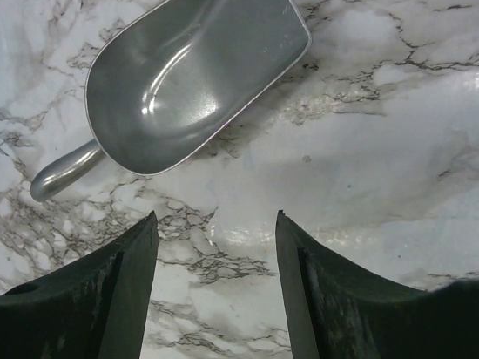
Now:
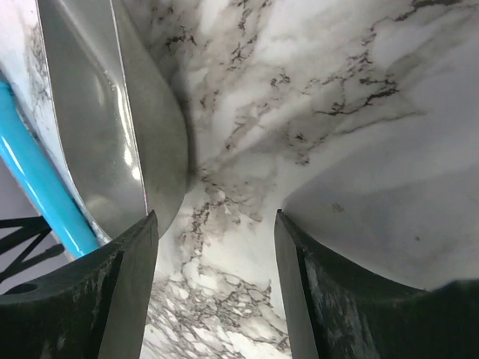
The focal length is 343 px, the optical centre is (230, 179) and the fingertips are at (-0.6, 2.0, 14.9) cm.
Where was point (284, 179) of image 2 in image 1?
[276, 130]
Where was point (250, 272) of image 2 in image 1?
[200, 199]
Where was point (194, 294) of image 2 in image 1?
[114, 217]
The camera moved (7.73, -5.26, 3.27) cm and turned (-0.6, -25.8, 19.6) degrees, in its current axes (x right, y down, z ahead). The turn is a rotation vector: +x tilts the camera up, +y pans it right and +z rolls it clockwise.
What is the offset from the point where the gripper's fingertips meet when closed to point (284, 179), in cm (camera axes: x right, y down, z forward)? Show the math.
In image 1: (276, 130)
Lens distortion: small
With the camera's turn undone = (276, 130) rotated by (0.6, 25.8, -19.6) degrees = (428, 73)
Shift in x = 428 − 284 = 144 px
Pixels from centre = 428 − 230 = 198 px
Depth = (focal length × move right − pixels from centre × move ahead) / shift = (343 × 7.73 − 198 × 3.27) / 144 = (2651.39 − 647.46) / 144 = 2003.93 / 144 = 13.9 cm
Right of the camera = (x − centre x) × depth / focal length = (284 − 230) × 13.9 / 343 = 2.2 cm
Down from the camera = (y − centre y) × depth / focal length = (179 − 179) × 13.9 / 343 = 0.0 cm
From the fingertips = (right, down, depth) − fingertips = (2.2, 0.0, 13.9) − (-0.6, 2.0, 14.9) = (2.8, -2.0, -1.0) cm
Is that point where the fingertips would close? no
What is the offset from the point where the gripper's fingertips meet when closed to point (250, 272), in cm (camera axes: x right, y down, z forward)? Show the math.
In image 1: (200, 199)
Lens distortion: small
With the camera's turn undone = (200, 199) rotated by (0.6, 25.8, -19.6) degrees = (366, 178)
Shift in x = 366 − 250 = 116 px
Pixels from centre = 366 − 230 = 136 px
Depth = (focal length × move right − pixels from centre × move ahead) / shift = (343 × 7.73 − 136 × 3.27) / 116 = (2651.39 − 444.72) / 116 = 2206.67 / 116 = 19.0 cm
Right of the camera = (x − centre x) × depth / focal length = (250 − 230) × 19.0 / 343 = 1.1 cm
Down from the camera = (y − centre y) × depth / focal length = (272 − 179) × 19.0 / 343 = 5.2 cm
From the fingertips = (right, down, depth) − fingertips = (1.1, 5.2, 19.0) − (-0.6, 2.0, 14.9) = (1.7, 3.2, 4.1) cm
Is that point where the fingertips would close? no
